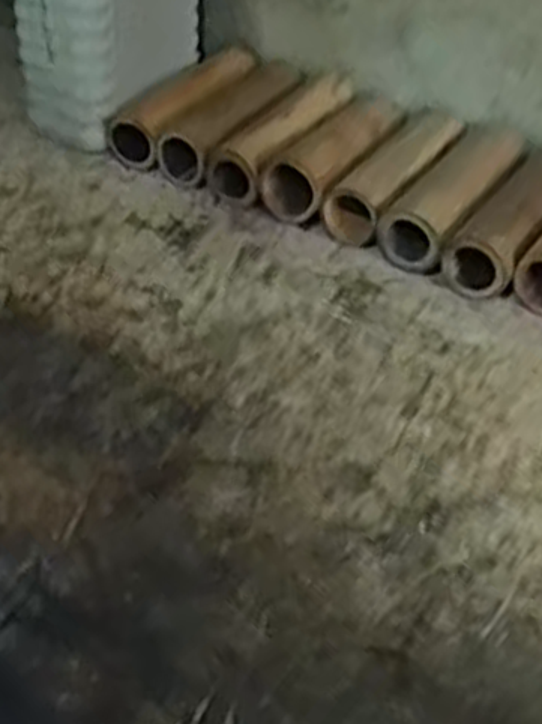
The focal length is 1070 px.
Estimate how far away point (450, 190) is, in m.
0.88
